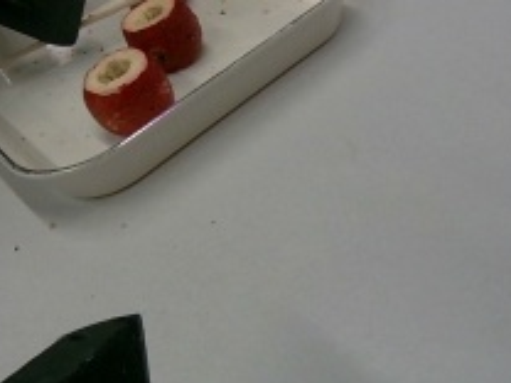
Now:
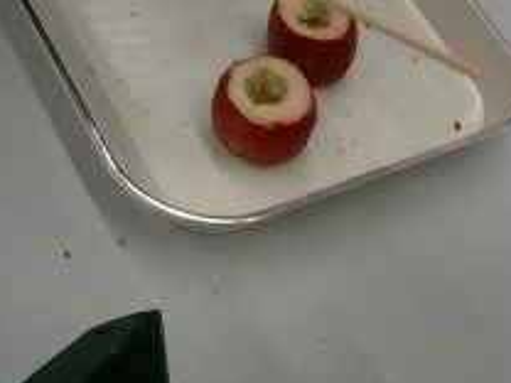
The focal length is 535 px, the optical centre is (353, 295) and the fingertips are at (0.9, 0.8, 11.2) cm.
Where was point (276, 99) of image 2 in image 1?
[121, 74]
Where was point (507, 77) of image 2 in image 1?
out of view
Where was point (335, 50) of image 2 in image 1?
[169, 27]
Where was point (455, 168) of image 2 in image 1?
[318, 62]
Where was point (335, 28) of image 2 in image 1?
[165, 12]
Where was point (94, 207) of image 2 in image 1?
[33, 214]
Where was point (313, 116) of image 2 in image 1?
[153, 70]
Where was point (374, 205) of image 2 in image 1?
[248, 117]
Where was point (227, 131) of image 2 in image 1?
[100, 115]
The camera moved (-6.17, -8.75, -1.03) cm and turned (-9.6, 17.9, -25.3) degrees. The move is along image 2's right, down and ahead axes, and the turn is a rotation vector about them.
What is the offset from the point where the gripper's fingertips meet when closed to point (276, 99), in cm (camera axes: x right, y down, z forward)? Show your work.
Match in image 1: (121, 74)
Lens distortion: small
Corrected for the turn = (121, 74) rotated by (9.6, -17.9, 25.3) degrees = (36, -245)
Shift in y = -245 - 99 = -344 px
Pixels from centre = -245 - 295 = -540 px
Depth = (focal length * move down - pixels from centre * move ahead) / shift = (535 * (-8.75) - (-540) * (-1.03)) / (-344) = (-4681.25 - 556.2) / (-344) = -5237.45 / (-344) = 15.2 cm
Right of the camera = (x - centre x) * depth / focal length = (276 - 353) * 15.2 / 535 = -2.2 cm
Down from the camera = (y - centre y) * depth / focal length = (99 - 295) * 15.2 / 535 = -5.6 cm
Offset = (right, down, depth) - fingertips = (-2.2, -5.6, 15.2) - (0.9, 0.8, 11.2) = (-3.1, -6.4, 4.0) cm
Between the fingers? no
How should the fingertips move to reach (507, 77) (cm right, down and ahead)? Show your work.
Match in image 1: out of view, so can't triangulate
Depth by eye ~ 19.7 cm
Right of the camera = (x - centre x) * depth / focal length = (507 - 353) * 19.7 / 535 = 5.7 cm
Down from the camera = (y - centre y) * depth / focal length = (77 - 295) * 19.7 / 535 = -8.0 cm
Offset = (right, down, depth) - fingertips = (5.7, -8.0, 19.7) - (0.9, 0.8, 11.2) = (4.8, -8.8, 8.5) cm
Between the fingers? no
